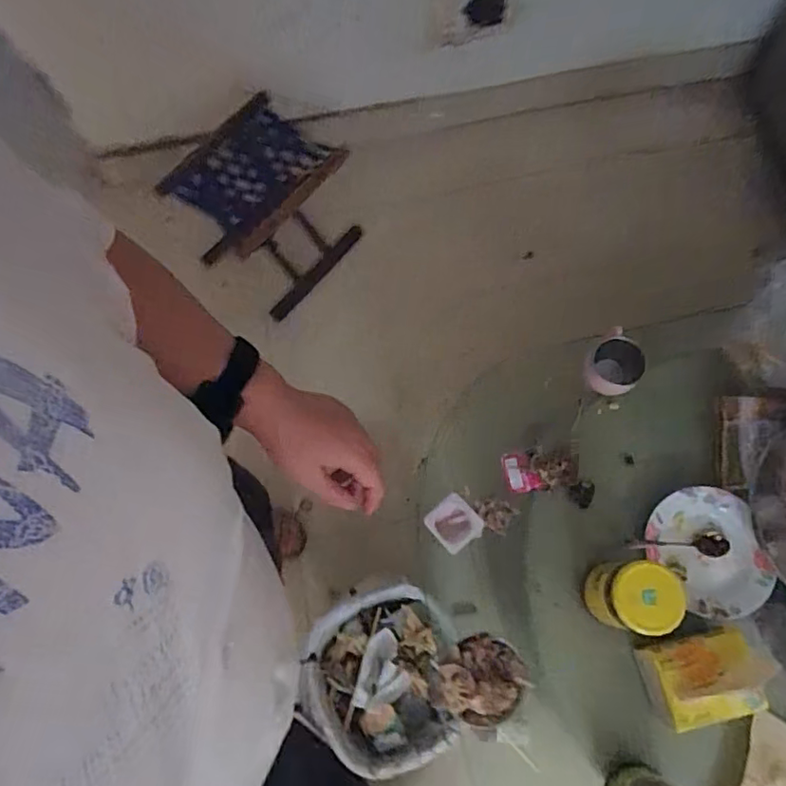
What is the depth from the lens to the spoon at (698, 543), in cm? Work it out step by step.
Opposite edges: (626, 545), (730, 545)
Physical size across the view ≈ 14.5 cm
Size in the image = 730 - 626 = 104 px
Focal length ≈ 570 px
Distance from the camera = focal length * physical size / size in the image = 570 * 14.5 / 104 = 79.5 cm
